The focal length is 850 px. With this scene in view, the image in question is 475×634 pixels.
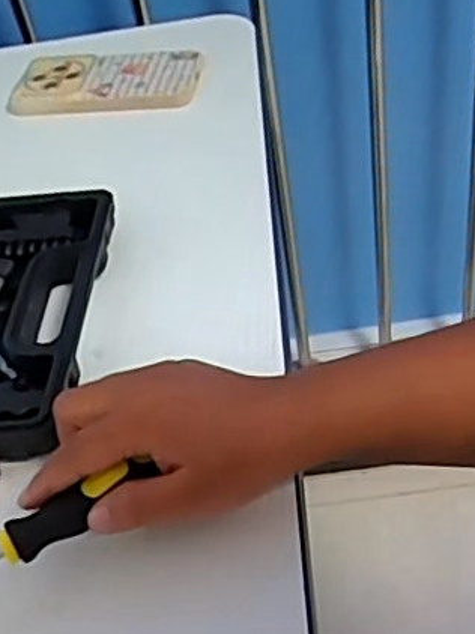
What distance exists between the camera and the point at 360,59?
1.206m

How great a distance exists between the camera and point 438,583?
4.007 ft

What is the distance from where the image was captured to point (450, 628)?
47.96 inches

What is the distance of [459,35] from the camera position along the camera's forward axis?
1189 mm

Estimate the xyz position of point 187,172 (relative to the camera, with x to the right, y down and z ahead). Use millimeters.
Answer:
(-41, -120, 733)

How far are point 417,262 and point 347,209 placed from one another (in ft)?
0.466

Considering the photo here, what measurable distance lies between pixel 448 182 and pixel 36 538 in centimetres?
105.0

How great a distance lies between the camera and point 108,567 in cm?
40.9

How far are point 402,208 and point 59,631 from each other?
3.421 ft

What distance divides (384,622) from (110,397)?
0.964m

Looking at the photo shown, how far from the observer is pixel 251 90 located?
0.758m

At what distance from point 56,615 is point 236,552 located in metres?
0.090

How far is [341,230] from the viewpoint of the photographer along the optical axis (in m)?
1.332

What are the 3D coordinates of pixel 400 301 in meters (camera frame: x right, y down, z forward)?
(0.263, -0.022, 1.368)

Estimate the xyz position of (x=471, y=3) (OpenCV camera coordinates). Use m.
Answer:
(0.308, -0.407, 1.151)

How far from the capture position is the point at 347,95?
123.1cm

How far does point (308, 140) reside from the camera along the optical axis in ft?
4.137
